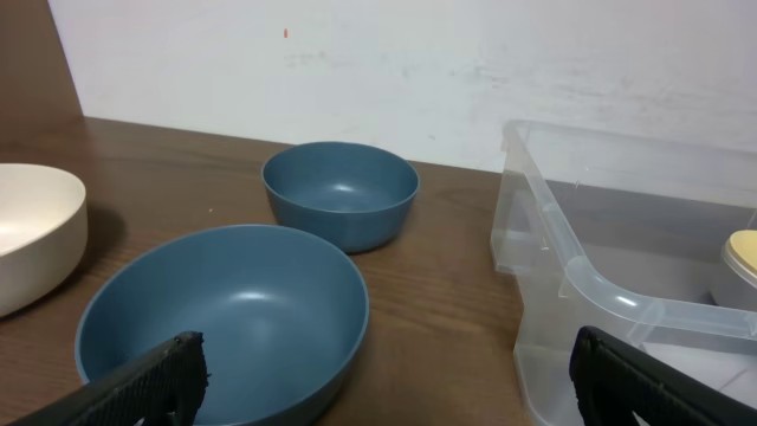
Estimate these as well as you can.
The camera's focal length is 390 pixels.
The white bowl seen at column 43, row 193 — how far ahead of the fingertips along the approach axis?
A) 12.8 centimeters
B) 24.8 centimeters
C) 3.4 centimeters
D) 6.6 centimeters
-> B) 24.8 centimeters
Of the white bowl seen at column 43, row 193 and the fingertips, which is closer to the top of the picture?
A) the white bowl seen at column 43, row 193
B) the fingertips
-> A) the white bowl seen at column 43, row 193
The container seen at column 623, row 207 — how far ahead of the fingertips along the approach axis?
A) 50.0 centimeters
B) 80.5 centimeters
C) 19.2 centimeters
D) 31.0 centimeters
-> D) 31.0 centimeters
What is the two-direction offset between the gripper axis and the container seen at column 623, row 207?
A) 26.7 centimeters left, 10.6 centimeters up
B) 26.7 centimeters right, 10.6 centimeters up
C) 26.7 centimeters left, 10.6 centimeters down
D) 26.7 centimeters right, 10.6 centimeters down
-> D) 26.7 centimeters right, 10.6 centimeters down
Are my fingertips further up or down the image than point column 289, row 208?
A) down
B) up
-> A) down
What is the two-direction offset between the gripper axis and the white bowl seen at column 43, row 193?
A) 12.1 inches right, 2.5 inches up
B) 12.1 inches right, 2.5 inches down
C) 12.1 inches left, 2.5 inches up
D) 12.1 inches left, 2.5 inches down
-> D) 12.1 inches left, 2.5 inches down
